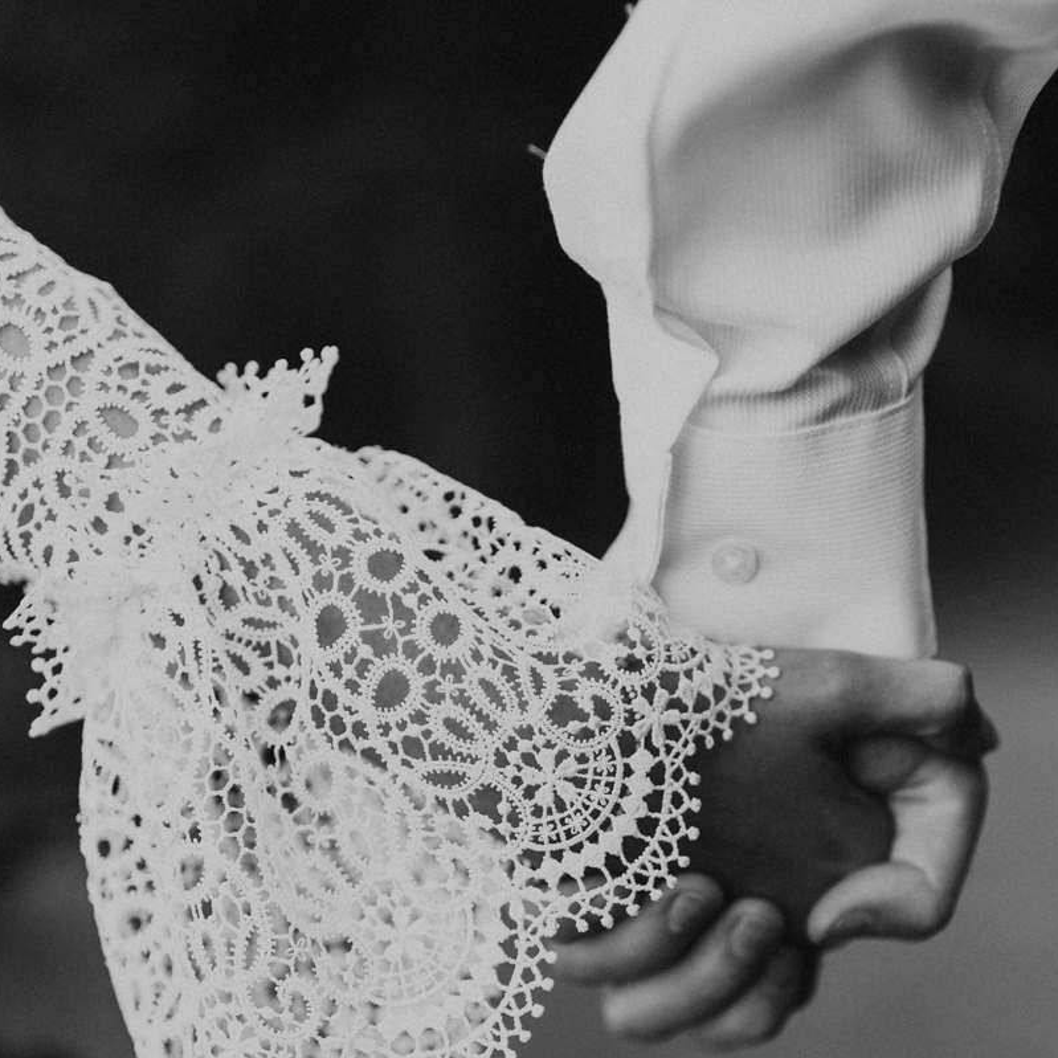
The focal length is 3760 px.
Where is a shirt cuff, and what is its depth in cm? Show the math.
Location: (801, 534)
Edges: (665, 534), (924, 536)
Size in the image = √((924 - 665)² + (536 - 534)²) = 259 px
Physical size ≈ 7.5 cm
Depth = focal length · physical size / size in the image = 3760 · 7.5 / 259 = 108.9 cm
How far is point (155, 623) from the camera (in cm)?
98.6
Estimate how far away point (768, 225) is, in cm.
104.7
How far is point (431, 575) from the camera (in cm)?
99.6
